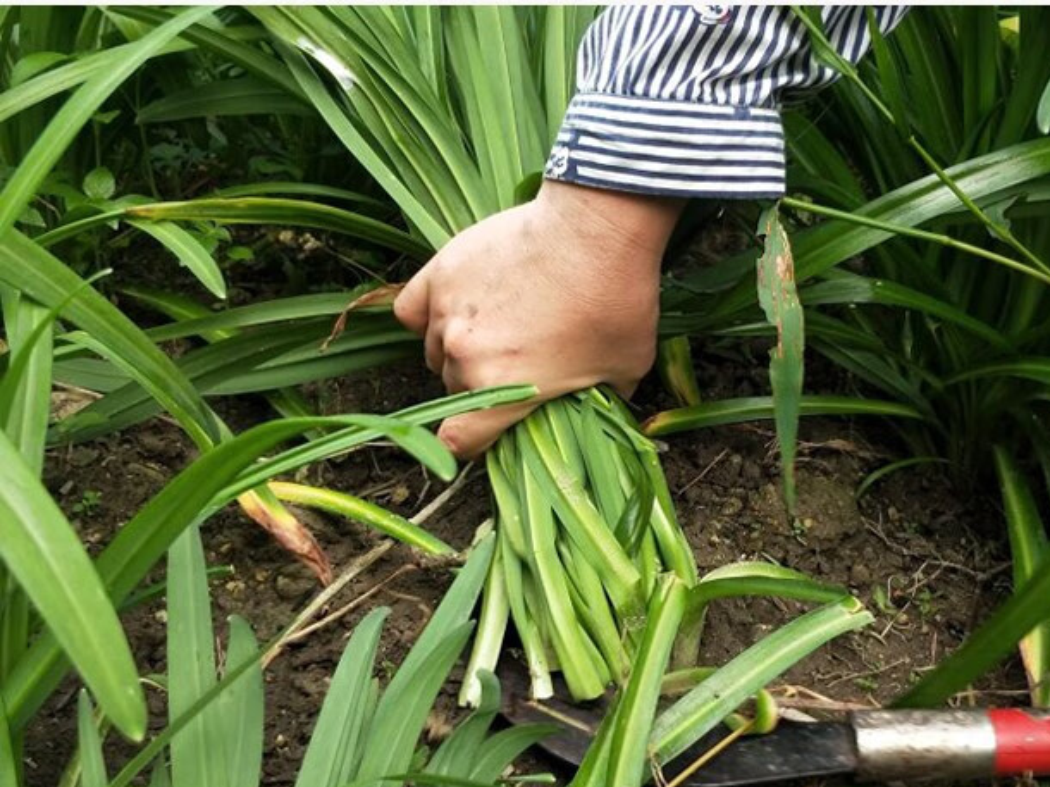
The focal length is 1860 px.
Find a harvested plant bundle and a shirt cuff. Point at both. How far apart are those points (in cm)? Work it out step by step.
Harvested plant bundle: pixel (577, 545), depth ≈ 88.7 cm
Shirt cuff: pixel (670, 148), depth ≈ 86.7 cm
Difference in the image plane ≈ 19.1 cm
Depth difference = 88.7 - 86.7 = 2.0 cm
Distance = √(difference in the image plane² + depth difference²) = √(19.1² + 2.0²) = 19.2 cm
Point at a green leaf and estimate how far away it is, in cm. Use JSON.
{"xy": [785, 341], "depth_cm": 83.1}
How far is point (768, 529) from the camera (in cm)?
95.4
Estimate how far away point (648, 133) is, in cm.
86.5
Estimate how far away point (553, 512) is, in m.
0.902
